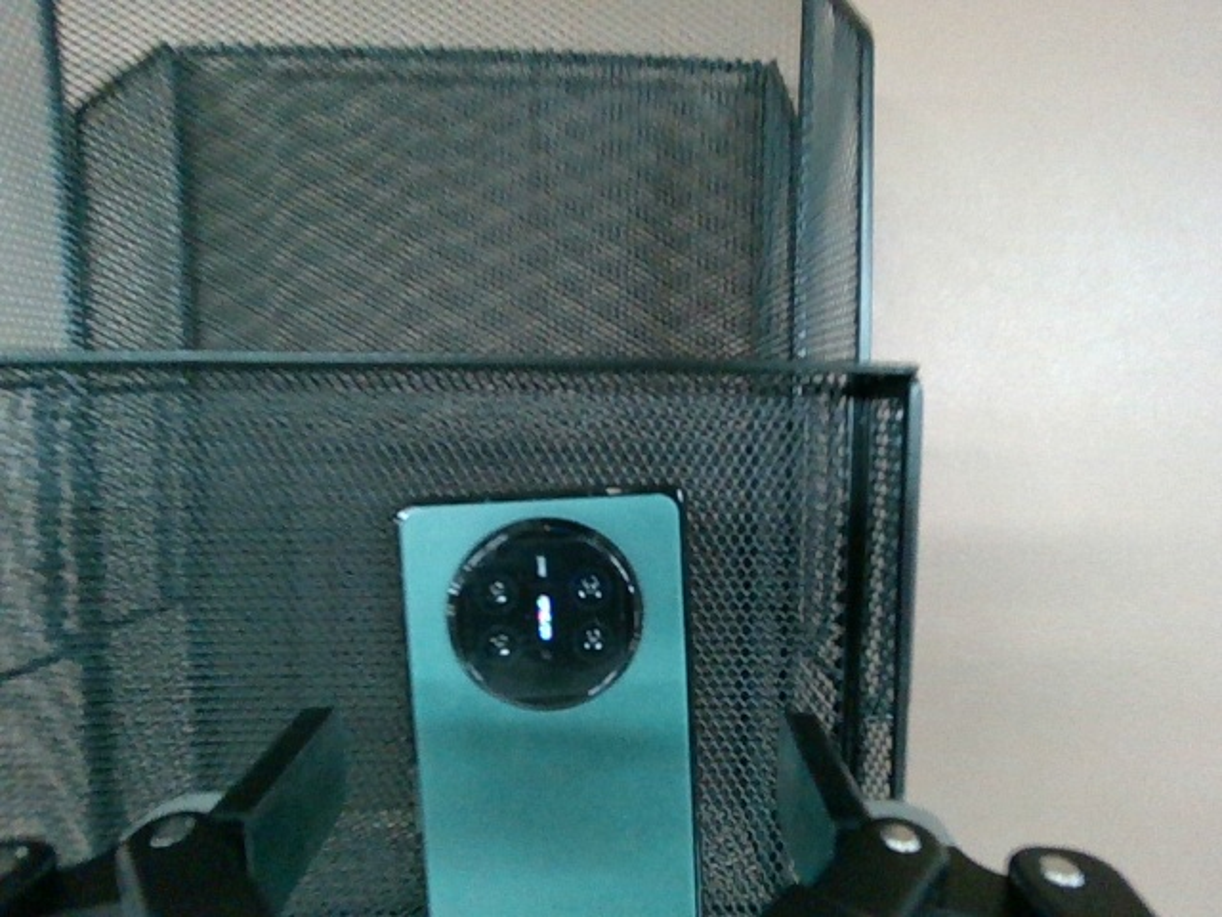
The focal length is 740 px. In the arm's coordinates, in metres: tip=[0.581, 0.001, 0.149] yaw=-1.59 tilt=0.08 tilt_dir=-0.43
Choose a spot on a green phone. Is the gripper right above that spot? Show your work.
Green phone: pixel (545, 602)
Going straight down, the gripper lands at: (568, 704)
Offset right in the picture ≈ -0.005 m
Offset up in the picture ≈ 0.025 m
Picture right, in the arm's axes = (cos(yaw), sin(yaw)) = (cos(-1.59), sin(-1.59)) = (-0.019, -1.000)
Picture up, in the arm's axes = (-sin(yaw), cos(yaw)) = (1.000, -0.019)
Move = offset right · picture right + offset up · picture up = -0.005 · (-0.019, -1.000) + 0.025 · (1.000, -0.019) = (0.025, 0.005) m
Goal = tip + move = (0.581, 0.001) + (0.025, 0.005) = (0.606, 0.006) m
Distance to move = √(0.025² + 0.005²) = 0.025 m
Lined up (within 0.02 m)? 0.025 ≥ 0.02, so no
